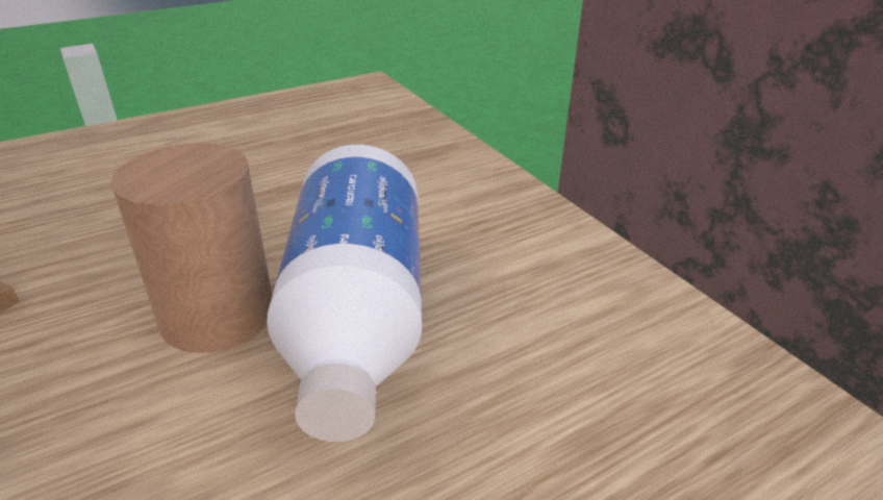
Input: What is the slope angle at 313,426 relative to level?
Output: 90°
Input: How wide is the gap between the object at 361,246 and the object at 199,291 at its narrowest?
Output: 1.1 centimetres
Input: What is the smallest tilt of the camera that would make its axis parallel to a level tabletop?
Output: 35°
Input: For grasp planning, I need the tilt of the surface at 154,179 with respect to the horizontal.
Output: 0°
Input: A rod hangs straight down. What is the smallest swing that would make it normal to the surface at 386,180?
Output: 31°
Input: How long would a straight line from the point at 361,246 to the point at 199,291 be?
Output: 8.2 centimetres
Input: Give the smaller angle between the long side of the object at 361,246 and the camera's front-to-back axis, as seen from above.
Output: 3°
